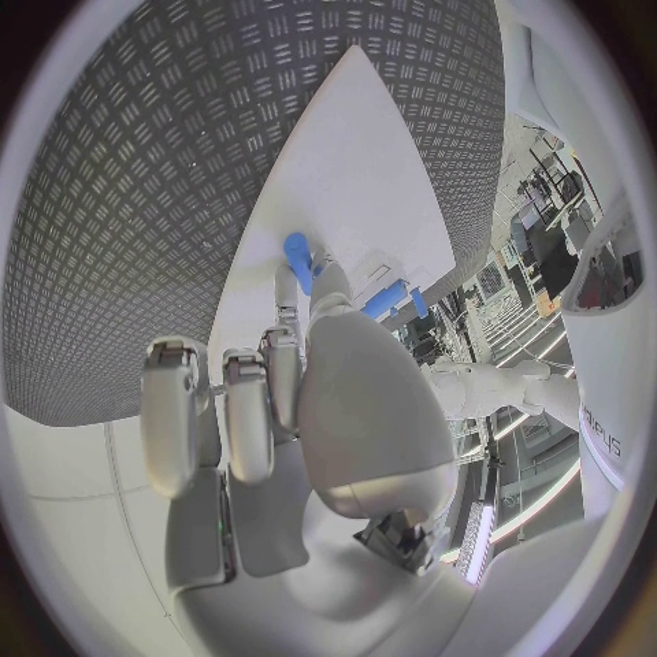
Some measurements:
### If you measured from the camera, would the point at 318,152 or the point at 460,331 be closer?
point at 318,152

### Less than 2in between the lens and the point at 434,216? Return a boolean.
False

### Taking depth into account, what's the distance between the point at 383,184 and the point at 434,216, in inches? Digits only.
3.3

### The point at 460,331 from the point at 448,301, distance, in inches? Digits only.
5.1

### Tell me how far into the scene the point at 285,123 sits, measured from the camera. Answer in inches. Digits only.
2.3

